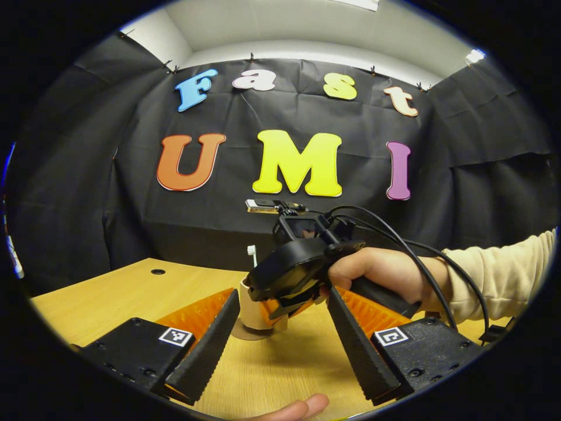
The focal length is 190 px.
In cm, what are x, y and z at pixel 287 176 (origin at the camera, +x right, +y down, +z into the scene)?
(2.4, -14.4, 68.1)

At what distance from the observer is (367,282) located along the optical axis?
145mm

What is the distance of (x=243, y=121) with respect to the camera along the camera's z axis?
0.695m

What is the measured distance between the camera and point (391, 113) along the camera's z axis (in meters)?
0.724

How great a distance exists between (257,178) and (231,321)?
610 millimetres

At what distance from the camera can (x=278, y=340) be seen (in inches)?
9.90

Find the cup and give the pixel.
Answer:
(252, 310)

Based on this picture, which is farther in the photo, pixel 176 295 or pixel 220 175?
pixel 220 175

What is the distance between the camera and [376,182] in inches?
26.76

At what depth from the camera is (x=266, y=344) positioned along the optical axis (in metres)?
0.236

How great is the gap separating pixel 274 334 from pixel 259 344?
4.0 centimetres

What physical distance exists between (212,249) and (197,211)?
0.164 m

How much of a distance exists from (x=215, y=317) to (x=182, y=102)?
97.0cm

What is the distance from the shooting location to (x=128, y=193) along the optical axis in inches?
22.27

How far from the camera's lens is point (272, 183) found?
677 millimetres

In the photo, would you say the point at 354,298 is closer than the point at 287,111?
Yes

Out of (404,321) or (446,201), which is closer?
(404,321)

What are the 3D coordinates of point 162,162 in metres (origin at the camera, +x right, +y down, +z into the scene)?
(-0.475, -0.223, 0.620)
